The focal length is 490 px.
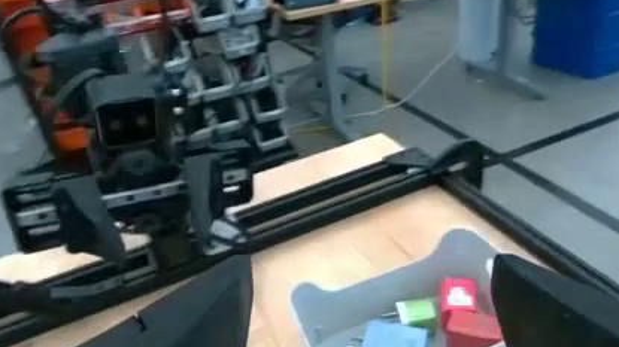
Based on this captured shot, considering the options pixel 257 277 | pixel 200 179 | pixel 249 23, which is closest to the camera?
pixel 200 179

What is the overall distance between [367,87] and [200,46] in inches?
57.82

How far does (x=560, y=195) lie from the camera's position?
6.547ft

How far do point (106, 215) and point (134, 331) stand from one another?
290mm

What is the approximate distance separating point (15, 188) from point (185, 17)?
1.823 meters

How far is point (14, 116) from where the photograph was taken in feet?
8.076

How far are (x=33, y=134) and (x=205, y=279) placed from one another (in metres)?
2.823

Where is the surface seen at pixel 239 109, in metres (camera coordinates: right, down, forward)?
(-0.325, -0.297, 2.263)

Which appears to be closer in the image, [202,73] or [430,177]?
[430,177]

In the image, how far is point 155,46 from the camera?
2059 millimetres

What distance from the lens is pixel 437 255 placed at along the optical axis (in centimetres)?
47.5

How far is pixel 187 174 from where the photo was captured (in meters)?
0.373

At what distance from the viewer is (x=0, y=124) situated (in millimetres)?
2472

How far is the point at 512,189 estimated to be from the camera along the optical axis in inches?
81.72

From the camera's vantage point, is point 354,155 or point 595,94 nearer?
point 354,155

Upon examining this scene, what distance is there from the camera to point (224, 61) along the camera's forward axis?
215.9 centimetres

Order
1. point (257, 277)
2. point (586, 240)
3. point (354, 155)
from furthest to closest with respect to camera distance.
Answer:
1. point (586, 240)
2. point (354, 155)
3. point (257, 277)

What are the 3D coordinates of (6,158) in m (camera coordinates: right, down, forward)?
(-1.812, -0.087, 2.909)

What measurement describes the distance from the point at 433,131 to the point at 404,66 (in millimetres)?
1121

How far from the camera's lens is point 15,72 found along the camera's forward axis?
2.257 m

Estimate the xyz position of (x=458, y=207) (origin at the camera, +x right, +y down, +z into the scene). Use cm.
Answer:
(19.8, 4.6, 63.0)

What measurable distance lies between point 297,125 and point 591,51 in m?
1.856

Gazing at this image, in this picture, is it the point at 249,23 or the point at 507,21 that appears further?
the point at 507,21
